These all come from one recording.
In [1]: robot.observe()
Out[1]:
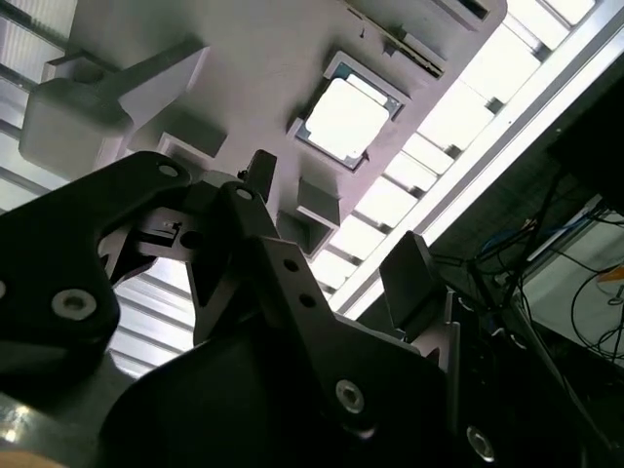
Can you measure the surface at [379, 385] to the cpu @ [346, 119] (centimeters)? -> Roughly 19.9 cm.
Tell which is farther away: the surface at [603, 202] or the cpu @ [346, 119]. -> The surface at [603, 202].
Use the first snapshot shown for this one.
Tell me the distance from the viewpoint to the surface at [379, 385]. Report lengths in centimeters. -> Roughly 7.3 cm.
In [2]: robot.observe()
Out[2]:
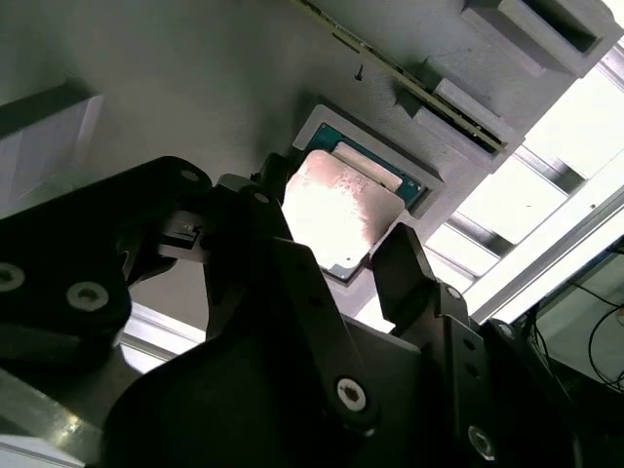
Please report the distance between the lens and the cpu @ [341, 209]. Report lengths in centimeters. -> Roughly 14.6 cm.
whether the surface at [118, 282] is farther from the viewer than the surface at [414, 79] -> No.
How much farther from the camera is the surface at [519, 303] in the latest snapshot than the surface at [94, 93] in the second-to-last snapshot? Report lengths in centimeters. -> 6.9 cm.
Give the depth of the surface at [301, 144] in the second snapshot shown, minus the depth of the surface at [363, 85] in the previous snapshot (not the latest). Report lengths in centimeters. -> -10.0 cm.
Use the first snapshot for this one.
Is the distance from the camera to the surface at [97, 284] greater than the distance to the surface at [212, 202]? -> No.
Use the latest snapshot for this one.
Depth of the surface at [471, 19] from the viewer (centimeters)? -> Roughly 12.4 cm.
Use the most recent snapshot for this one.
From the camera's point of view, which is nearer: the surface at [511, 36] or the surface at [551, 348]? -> The surface at [511, 36].
